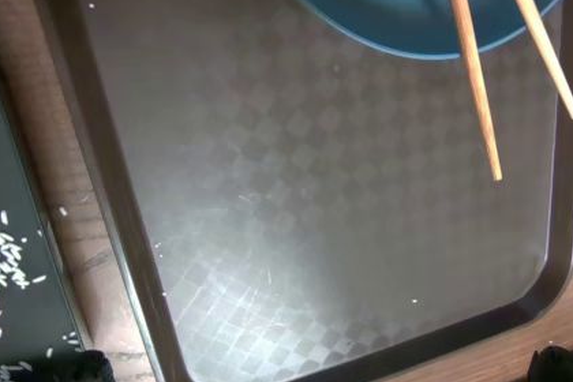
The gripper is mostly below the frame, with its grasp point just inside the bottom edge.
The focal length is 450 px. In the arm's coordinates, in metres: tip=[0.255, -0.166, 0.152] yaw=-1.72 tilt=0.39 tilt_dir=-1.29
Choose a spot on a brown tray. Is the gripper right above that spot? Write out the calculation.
Brown tray: pixel (332, 251)
Going straight down, the gripper lands at: (213, 197)
Error right in the picture ≈ 0.069 m
Error up in the picture ≈ -0.040 m
Picture right, in the arm's axes = (cos(yaw), sin(yaw)) = (cos(-1.72), sin(-1.72)) = (-0.149, -0.989)
Picture up, in the arm's axes = (-sin(yaw), cos(yaw)) = (0.989, -0.149)
Move = error right * picture right + error up * picture up = 0.069 * (-0.149, -0.989) + (-0.040) * (0.989, -0.149) = (-0.050, -0.062) m
Target = tip + move = (0.255, -0.166) + (-0.050, -0.062) = (0.205, -0.228) m
Distance to move = sqrt((-0.050)^2 + (-0.062)^2) = 0.080 m
Lined up (within 0.02 m)? 0.080 >= 0.02, so no
